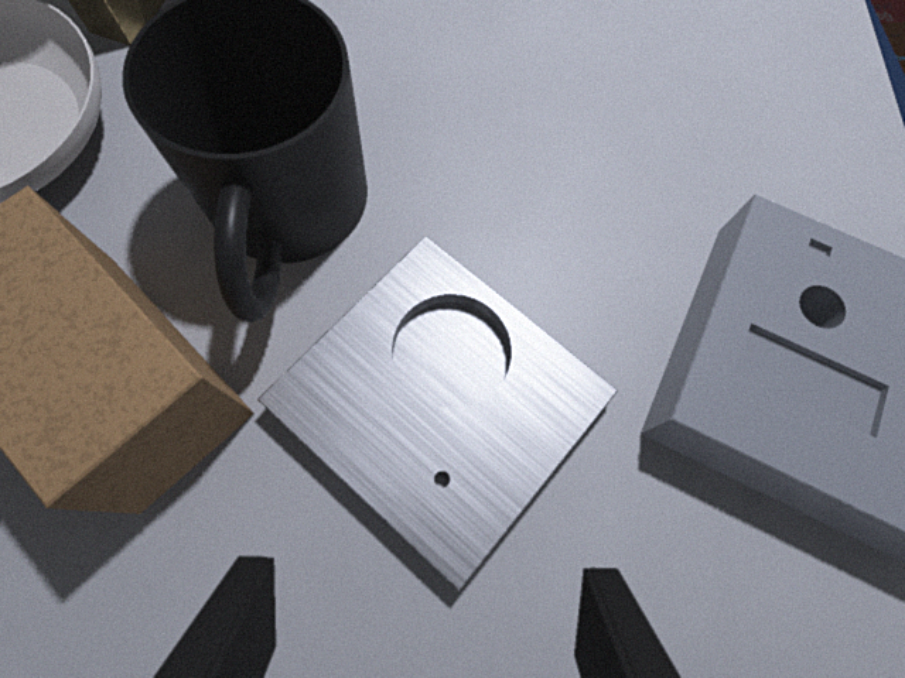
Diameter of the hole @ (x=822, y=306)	18 mm
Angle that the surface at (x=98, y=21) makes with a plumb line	0 degrees
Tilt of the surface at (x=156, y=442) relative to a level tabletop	90 degrees
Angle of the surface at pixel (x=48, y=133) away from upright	90 degrees
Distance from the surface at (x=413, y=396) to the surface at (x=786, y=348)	146 mm
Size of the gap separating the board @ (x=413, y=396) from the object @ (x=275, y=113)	21 mm
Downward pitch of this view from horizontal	71 degrees
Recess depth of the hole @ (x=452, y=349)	9 mm
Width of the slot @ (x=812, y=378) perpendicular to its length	22 mm
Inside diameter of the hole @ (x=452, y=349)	48 mm
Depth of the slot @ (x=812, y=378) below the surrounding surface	4 mm
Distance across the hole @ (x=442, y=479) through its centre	6 mm
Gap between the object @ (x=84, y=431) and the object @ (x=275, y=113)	20 mm
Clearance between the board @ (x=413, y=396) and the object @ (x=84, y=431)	5 mm
